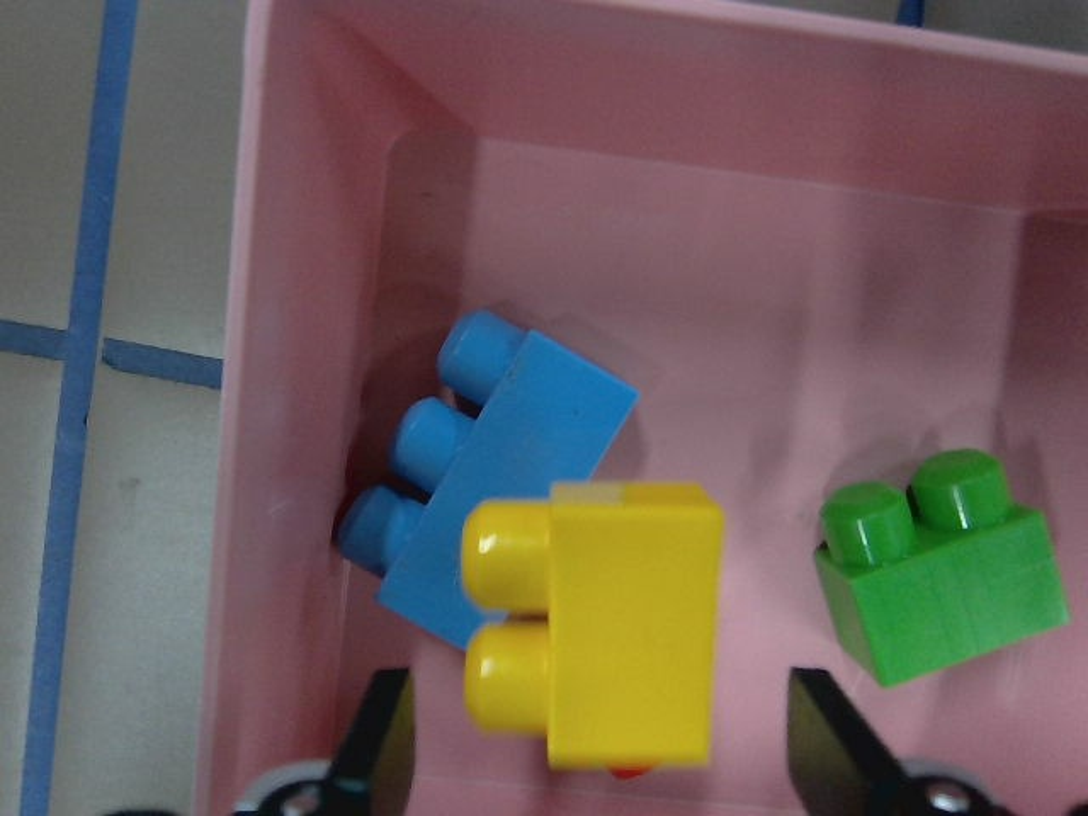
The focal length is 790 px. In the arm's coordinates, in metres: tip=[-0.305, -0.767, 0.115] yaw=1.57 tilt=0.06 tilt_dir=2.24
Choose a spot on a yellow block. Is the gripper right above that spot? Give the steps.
Yellow block: at (602, 568)
Going straight down, the gripper lands at: (604, 674)
Gap right in the picture ≈ 0.000 m
Gap up in the picture ≈ 0.024 m
Picture right, in the arm's axes = (cos(yaw), sin(yaw)) = (cos(1.57), sin(1.57)) = (0.001, 1.000)
Picture up, in the arm's axes = (-sin(yaw), cos(yaw)) = (-1.000, 0.001)
Move = gap right × picture right + gap up × picture up = 0.000 × (0.001, 1.000) + 0.024 × (-1.000, 0.001) = (-0.024, 0.000) m
Goal = tip + move = (-0.305, -0.767) + (-0.024, 0.000) = (-0.329, -0.767) m
Distance to move = √((-0.024)² + 0.000²) = 0.024 m
Lined up (within 0.02 m)? 0.024 ≥ 0.02, so no
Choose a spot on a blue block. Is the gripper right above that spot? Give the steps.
Blue block: at (553, 415)
Going straight down, the gripper lands at: (604, 674)
Gap right in the picture ≈ -0.007 m
Gap up in the picture ≈ 0.051 m
Picture right, in the arm's axes = (cos(yaw), sin(yaw)) = (cos(1.57), sin(1.57)) = (0.001, 1.000)
Picture up, in the arm's axes = (-sin(yaw), cos(yaw)) = (-1.000, 0.001)
Move = gap right × picture right + gap up × picture up = -0.007 × (0.001, 1.000) + 0.051 × (-1.000, 0.001) = (-0.051, -0.007) m
Goal = tip + move = (-0.305, -0.767) + (-0.051, -0.007) = (-0.356, -0.774) m
Distance to move = √((-0.051)² + (-0.007)²) = 0.051 m
Lined up (within 0.02 m)? 0.051 ≥ 0.02, so no
